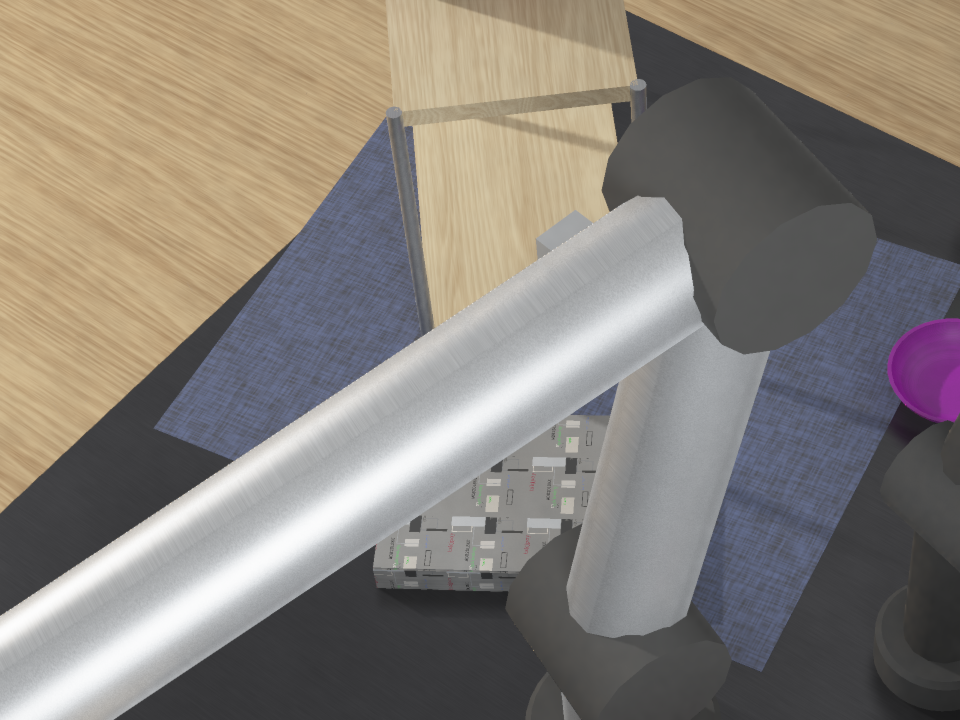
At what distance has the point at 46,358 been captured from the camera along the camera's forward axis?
3031 mm

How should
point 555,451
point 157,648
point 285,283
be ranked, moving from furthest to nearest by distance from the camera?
point 285,283 > point 555,451 > point 157,648

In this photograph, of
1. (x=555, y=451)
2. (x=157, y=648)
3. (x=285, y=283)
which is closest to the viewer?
(x=157, y=648)

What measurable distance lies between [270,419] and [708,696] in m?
0.461

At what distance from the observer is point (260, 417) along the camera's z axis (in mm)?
1732

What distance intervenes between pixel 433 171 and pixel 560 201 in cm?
11.0

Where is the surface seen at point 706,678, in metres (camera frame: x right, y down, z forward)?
(0.139, 0.195, 1.403)

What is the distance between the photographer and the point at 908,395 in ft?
5.526

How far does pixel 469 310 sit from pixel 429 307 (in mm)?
530

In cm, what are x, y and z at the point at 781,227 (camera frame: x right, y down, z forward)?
(14.7, -6.5, 111.5)

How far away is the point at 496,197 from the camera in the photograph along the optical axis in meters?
1.834

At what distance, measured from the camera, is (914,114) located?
3.180 metres

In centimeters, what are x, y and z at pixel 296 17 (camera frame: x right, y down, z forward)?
(-27.3, -51.0, 340.7)

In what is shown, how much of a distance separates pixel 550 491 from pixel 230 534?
535mm

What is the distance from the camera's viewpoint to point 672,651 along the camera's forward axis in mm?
1356

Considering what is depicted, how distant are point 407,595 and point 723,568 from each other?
0.735 feet

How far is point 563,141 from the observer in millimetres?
1867

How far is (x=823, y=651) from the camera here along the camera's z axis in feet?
5.137

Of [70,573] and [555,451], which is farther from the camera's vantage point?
[555,451]

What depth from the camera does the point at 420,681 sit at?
5.173 ft

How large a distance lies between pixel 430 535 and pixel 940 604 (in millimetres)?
368
